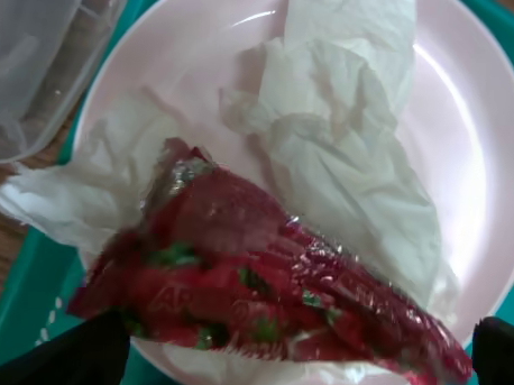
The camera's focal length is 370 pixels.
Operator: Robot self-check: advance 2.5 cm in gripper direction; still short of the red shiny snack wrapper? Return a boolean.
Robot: False
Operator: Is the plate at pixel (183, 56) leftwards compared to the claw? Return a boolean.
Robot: True
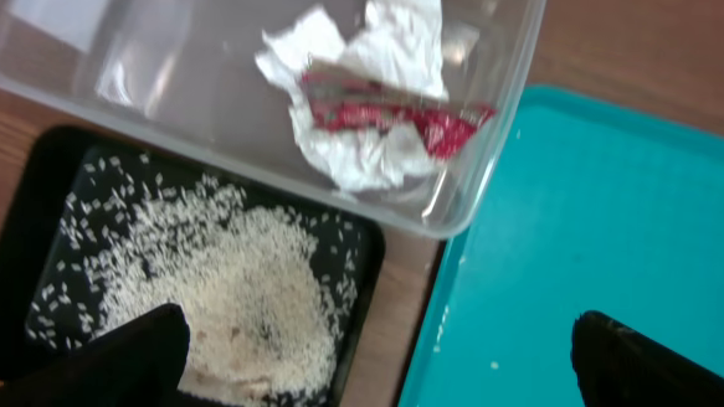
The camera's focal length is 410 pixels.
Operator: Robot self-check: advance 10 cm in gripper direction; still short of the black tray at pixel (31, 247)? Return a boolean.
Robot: True
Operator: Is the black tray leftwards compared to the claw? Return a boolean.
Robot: True
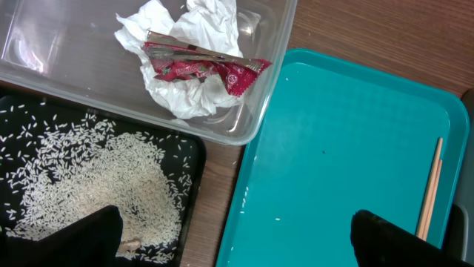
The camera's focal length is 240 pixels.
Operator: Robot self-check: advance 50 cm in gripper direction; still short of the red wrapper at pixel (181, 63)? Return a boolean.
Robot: False
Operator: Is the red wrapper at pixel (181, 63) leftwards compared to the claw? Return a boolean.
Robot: True
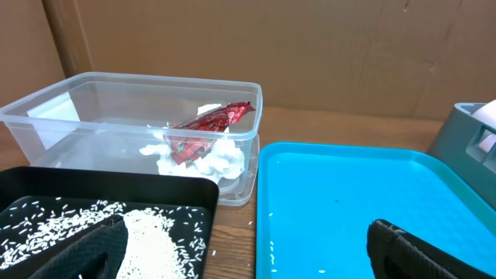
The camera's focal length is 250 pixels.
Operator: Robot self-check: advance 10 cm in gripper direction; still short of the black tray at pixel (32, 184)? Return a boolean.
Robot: True
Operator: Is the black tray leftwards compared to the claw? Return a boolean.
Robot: True
